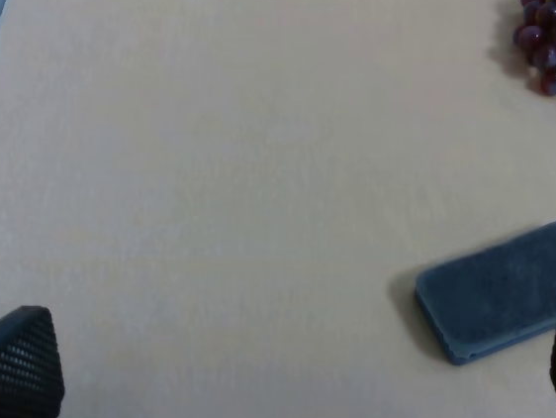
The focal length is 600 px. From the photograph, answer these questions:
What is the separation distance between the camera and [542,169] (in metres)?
0.422

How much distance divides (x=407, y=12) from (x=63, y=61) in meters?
0.292

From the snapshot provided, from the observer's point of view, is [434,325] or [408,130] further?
[408,130]

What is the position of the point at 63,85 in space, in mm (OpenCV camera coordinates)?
(-172, -99, 492)

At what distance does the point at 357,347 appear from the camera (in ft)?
1.196

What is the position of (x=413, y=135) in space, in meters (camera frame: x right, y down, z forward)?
(0.100, -0.055, 0.446)

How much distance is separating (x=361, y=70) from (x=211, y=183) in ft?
0.511

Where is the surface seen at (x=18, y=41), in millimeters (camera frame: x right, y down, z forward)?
(-221, -143, 522)

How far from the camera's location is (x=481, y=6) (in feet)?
1.686

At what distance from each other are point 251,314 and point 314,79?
0.664 ft

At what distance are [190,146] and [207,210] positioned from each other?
0.194 ft

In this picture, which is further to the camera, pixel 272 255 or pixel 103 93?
pixel 103 93

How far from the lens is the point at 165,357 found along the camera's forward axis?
1.210 feet

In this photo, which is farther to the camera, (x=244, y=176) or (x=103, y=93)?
(x=103, y=93)

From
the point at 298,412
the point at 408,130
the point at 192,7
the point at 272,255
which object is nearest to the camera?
the point at 298,412

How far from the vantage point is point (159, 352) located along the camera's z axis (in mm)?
371

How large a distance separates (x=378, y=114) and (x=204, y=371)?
0.228 metres

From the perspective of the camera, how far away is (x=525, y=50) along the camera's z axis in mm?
459

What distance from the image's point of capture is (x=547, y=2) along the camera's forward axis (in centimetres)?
47.1

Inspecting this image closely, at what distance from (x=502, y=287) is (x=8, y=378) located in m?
0.307

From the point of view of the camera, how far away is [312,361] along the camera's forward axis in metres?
0.362

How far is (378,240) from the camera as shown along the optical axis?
401mm

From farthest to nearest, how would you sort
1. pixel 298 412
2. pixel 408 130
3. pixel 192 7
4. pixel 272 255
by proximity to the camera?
pixel 192 7 → pixel 408 130 → pixel 272 255 → pixel 298 412
